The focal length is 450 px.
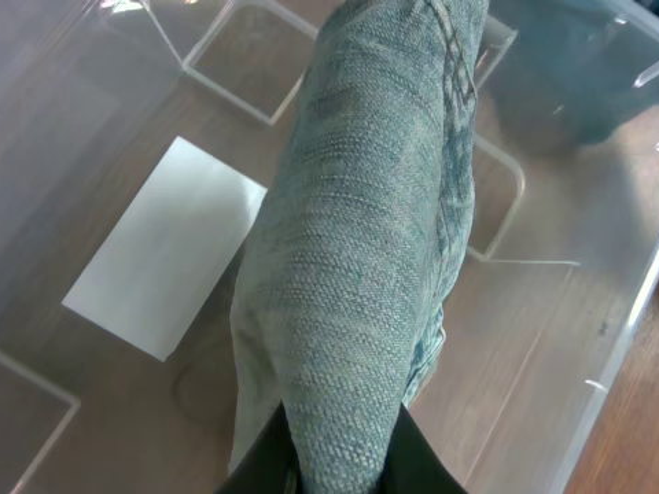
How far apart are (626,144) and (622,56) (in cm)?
4.8

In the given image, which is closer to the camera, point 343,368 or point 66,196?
point 343,368

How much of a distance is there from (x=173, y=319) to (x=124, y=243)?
56 mm

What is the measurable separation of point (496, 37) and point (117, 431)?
12.21 inches

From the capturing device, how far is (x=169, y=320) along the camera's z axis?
27.7 centimetres

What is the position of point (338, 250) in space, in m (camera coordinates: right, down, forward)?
(0.002, 0.001, 0.073)

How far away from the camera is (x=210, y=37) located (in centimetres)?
30.0

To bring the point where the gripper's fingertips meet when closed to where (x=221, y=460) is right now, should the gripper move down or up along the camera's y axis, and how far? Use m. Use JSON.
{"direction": "down", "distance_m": 0.095}

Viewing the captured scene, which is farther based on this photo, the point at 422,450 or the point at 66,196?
the point at 66,196

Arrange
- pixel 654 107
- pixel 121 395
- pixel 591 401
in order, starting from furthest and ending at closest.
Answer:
1. pixel 121 395
2. pixel 654 107
3. pixel 591 401

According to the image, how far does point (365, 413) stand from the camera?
6.3cm

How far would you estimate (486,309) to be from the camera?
0.975 ft

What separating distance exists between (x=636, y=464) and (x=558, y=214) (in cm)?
18.5

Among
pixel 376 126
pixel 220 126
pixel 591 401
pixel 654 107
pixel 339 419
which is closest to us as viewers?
pixel 339 419

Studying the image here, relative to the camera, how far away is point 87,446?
26.3cm

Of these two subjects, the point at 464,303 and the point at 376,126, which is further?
the point at 464,303

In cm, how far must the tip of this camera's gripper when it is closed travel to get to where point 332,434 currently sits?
3.5

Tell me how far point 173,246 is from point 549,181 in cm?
25.6

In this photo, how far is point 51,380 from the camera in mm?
265

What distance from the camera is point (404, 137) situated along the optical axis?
0.284 ft

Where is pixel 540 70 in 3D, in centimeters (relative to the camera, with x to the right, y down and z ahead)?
(11.5, -9.6, 23.7)

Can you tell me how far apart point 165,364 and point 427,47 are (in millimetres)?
242

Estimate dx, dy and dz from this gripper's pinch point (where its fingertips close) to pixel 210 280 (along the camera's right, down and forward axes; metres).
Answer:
(-0.077, -0.013, 0.187)

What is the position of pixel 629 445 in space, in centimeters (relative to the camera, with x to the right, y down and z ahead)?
(21.0, 13.9, 30.1)

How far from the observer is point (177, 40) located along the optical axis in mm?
288

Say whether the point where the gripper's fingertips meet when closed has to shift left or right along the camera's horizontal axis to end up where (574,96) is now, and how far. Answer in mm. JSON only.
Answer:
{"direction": "right", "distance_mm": 133}

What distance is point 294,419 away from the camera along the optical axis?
0.208 feet
